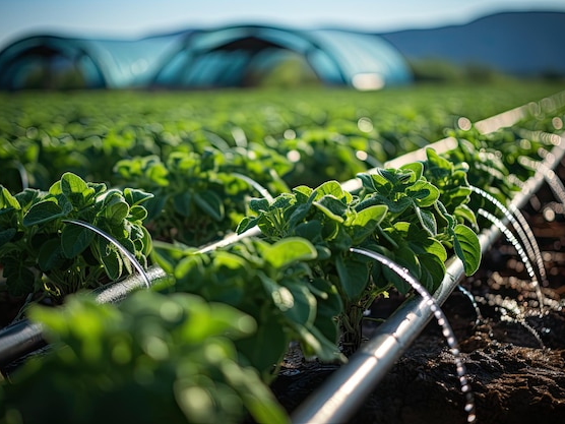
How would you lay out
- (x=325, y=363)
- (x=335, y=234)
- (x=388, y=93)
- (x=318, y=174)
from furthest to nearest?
(x=388, y=93)
(x=318, y=174)
(x=325, y=363)
(x=335, y=234)

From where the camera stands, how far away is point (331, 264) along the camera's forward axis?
1.92m

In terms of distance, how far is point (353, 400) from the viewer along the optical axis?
1.39m

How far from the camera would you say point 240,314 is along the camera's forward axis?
132 centimetres

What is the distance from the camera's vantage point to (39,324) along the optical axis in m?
1.69

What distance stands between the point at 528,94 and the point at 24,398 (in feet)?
70.6

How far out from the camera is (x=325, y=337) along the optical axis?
5.40ft

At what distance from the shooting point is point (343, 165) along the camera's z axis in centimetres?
435

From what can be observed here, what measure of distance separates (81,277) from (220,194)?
119 centimetres

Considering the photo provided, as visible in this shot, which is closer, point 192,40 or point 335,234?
point 335,234

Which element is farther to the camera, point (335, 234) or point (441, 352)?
point (441, 352)

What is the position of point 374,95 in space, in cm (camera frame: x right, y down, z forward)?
(297, -378, 2083)

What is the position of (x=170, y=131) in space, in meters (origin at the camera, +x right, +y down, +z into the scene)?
(-0.97, -0.69, 5.56)

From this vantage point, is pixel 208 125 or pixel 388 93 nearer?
pixel 208 125

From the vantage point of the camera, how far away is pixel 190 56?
127 ft

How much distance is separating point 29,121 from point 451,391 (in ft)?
22.8

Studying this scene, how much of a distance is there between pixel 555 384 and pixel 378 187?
3.23ft

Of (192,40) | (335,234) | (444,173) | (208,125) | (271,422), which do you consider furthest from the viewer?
(192,40)

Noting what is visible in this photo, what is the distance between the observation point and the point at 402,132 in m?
6.11

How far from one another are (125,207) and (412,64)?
50096mm

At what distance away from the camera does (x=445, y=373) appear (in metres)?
2.30

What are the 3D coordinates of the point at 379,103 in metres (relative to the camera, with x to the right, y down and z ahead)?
(2.03, -2.28, 13.51)

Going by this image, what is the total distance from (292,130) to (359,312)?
506cm
